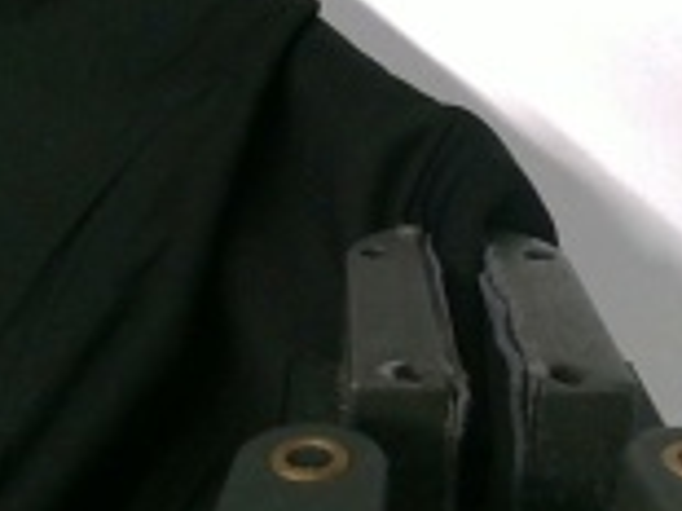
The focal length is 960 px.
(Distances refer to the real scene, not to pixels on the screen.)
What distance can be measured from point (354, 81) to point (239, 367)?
4.5 centimetres

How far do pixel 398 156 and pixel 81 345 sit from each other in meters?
0.060

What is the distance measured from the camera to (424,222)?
11.9 centimetres

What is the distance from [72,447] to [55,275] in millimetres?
34

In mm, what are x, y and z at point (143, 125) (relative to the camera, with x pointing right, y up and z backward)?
(-33, 22, -161)

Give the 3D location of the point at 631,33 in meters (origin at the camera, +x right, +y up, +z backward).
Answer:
(0.042, 0.032, -0.136)

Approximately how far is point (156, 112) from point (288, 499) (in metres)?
0.107

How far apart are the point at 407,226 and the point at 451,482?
42 millimetres

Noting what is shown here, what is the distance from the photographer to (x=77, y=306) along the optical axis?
154 millimetres

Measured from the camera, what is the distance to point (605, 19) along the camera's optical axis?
0.453ft

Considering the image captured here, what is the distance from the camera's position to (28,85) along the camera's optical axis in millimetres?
175

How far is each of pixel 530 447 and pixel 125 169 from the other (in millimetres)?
103

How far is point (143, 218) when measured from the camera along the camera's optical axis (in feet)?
0.499

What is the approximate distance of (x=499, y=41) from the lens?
14.4 centimetres

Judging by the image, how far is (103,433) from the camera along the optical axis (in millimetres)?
139

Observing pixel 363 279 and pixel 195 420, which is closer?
pixel 363 279

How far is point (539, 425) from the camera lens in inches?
2.93

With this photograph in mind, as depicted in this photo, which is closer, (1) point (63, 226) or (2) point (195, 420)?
(2) point (195, 420)

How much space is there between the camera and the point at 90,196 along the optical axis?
16.2cm

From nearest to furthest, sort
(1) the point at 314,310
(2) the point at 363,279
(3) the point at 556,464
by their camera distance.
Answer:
(3) the point at 556,464 → (2) the point at 363,279 → (1) the point at 314,310

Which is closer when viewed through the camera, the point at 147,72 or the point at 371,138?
the point at 371,138

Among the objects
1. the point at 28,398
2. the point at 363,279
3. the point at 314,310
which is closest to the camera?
the point at 363,279

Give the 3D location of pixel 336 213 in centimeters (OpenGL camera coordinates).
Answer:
(-0.1, 0.6, -13.1)
